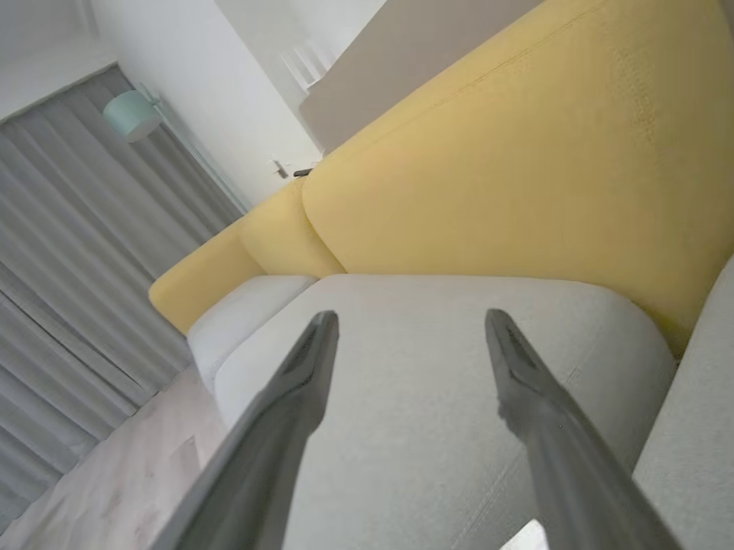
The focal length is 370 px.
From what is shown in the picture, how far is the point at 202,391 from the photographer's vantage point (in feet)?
7.410

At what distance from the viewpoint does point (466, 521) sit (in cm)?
34.3

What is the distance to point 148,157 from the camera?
295.0 centimetres

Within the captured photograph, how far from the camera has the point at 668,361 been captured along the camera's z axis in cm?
43.6

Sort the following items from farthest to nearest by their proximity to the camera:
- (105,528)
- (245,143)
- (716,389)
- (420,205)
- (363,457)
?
(245,143)
(105,528)
(420,205)
(363,457)
(716,389)

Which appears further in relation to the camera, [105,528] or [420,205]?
[105,528]

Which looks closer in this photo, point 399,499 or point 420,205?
point 399,499

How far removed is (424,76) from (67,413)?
3.139m

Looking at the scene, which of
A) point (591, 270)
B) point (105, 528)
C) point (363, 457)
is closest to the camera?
point (363, 457)

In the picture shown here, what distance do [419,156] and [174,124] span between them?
2754 millimetres

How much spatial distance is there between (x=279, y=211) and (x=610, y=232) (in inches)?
48.66

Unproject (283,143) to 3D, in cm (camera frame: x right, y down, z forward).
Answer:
(-37.5, -59.7, 177.0)

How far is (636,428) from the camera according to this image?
0.380 metres

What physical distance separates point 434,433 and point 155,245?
3044 mm

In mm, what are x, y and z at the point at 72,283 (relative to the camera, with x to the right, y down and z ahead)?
(-2008, 58, 2723)

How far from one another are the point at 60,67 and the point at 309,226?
8.401 feet

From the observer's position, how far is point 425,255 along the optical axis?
87.6 centimetres

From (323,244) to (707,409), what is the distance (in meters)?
1.237

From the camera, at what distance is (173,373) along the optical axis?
2.977 m

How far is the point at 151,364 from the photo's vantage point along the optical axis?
9.539 ft

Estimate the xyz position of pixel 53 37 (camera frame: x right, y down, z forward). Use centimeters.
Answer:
(-204.3, -155.3, 260.5)

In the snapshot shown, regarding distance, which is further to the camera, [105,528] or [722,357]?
[105,528]

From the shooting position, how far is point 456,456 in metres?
0.390
